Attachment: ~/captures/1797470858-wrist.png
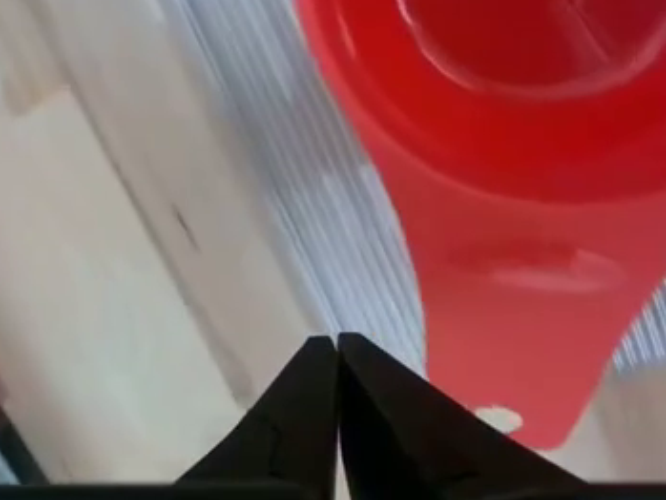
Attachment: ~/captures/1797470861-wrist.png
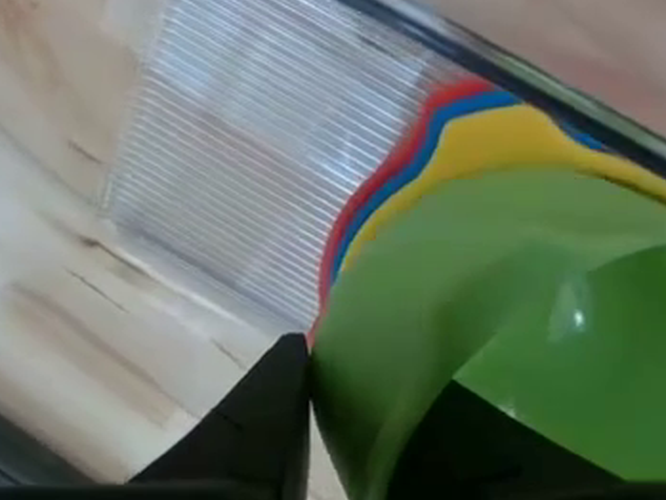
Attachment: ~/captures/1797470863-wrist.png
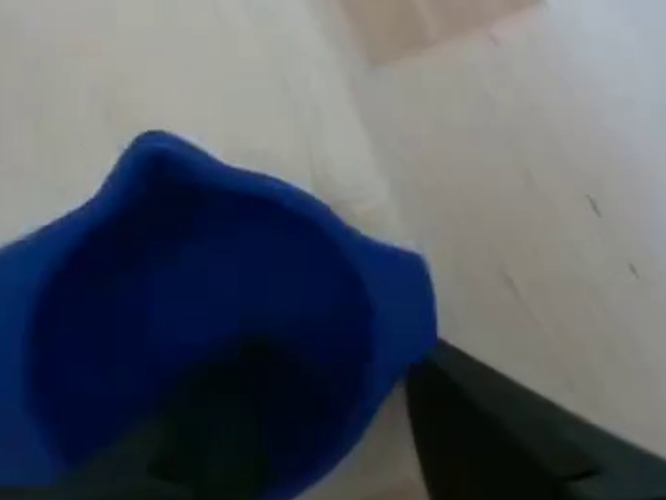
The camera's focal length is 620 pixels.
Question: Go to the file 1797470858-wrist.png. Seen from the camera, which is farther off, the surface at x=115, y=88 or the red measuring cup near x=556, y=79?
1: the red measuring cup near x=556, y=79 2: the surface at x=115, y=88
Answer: 2

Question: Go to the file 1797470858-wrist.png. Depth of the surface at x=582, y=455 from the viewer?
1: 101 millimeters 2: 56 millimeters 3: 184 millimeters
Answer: 3

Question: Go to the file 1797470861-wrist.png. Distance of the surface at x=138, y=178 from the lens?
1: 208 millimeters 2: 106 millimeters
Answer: 1

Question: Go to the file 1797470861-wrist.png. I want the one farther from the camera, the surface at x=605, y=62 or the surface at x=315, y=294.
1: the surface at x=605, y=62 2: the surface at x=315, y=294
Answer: 2

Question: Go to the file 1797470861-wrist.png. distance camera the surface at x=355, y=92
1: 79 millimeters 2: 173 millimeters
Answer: 2

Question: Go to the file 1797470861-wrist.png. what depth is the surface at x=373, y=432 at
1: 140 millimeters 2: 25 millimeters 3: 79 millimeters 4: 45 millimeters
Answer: 3

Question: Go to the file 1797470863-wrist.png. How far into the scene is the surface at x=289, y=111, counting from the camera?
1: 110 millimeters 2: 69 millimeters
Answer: 1

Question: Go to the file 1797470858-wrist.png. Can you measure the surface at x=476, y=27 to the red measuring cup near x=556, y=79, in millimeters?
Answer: 22 millimeters

